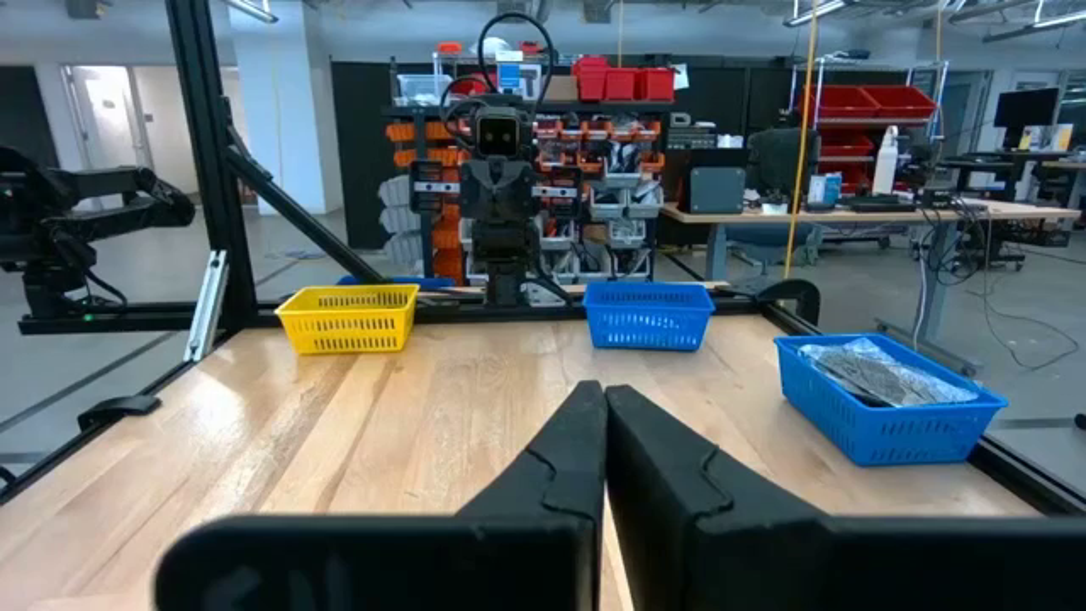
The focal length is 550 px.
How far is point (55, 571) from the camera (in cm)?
33.3
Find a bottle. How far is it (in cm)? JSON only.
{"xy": [888, 151], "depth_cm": 271.4}
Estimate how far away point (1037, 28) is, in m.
4.098
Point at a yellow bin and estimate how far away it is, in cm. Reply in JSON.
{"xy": [341, 319], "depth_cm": 64.4}
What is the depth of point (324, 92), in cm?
429.9
